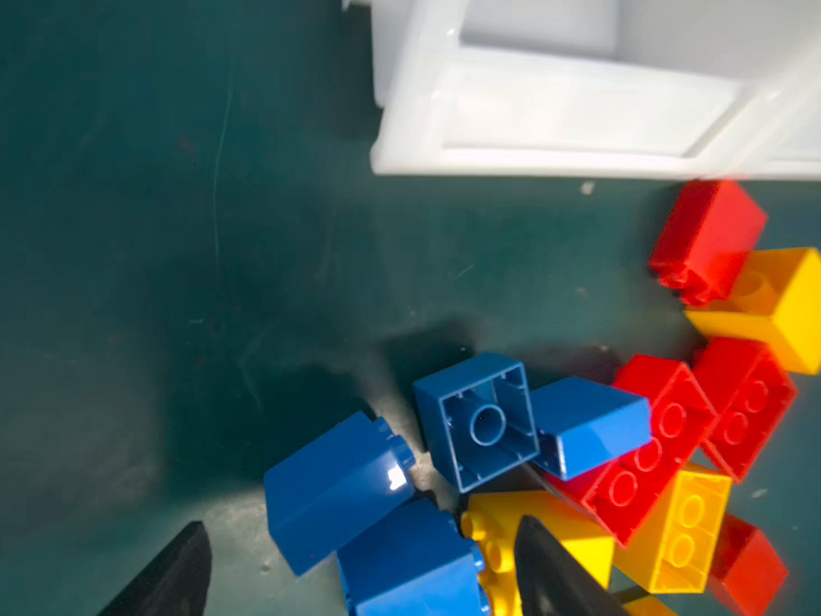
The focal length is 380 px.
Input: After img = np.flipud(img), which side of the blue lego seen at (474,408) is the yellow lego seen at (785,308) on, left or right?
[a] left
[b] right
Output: b
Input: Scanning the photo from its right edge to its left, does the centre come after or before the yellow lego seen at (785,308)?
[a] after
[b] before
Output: a
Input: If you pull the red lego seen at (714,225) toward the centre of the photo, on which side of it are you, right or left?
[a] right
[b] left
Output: b
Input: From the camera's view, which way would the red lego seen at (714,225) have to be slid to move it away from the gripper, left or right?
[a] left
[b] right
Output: b
